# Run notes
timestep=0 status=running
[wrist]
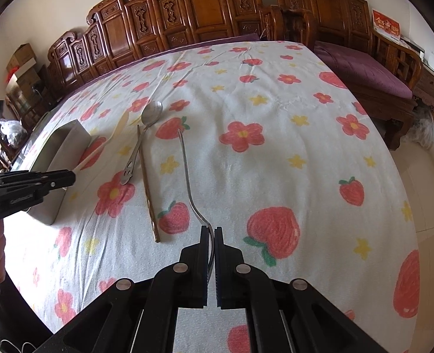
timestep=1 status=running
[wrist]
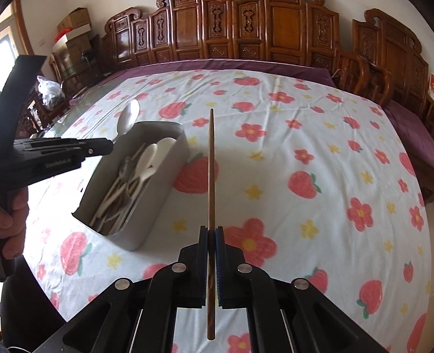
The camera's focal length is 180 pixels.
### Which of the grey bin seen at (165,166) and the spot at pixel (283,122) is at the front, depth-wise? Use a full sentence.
Looking at the grey bin seen at (165,166) and the spot at pixel (283,122), the camera sits closer to the grey bin seen at (165,166).

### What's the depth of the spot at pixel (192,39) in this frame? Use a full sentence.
Seen from the camera, the spot at pixel (192,39) lies at a depth of 104.9 centimeters.

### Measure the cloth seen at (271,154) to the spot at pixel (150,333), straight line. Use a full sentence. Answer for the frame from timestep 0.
Measured in 3D, the distance from the cloth seen at (271,154) to the spot at pixel (150,333) is 19.3 centimeters.

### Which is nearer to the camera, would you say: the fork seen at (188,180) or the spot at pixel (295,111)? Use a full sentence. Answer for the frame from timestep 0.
Between the fork seen at (188,180) and the spot at pixel (295,111), the one closer to the camera is the fork seen at (188,180).

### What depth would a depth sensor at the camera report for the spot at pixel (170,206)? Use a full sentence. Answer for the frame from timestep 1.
Looking through the camera, the spot at pixel (170,206) is about 25.1 centimeters away.

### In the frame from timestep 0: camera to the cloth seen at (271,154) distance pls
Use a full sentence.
Seen from the camera, the cloth seen at (271,154) lies at a depth of 19.7 centimeters.

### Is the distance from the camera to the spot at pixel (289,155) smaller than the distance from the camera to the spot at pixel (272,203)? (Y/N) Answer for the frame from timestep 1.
N.

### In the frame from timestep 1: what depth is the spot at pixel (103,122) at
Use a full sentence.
The camera depth at the spot at pixel (103,122) is 45.9 centimeters.

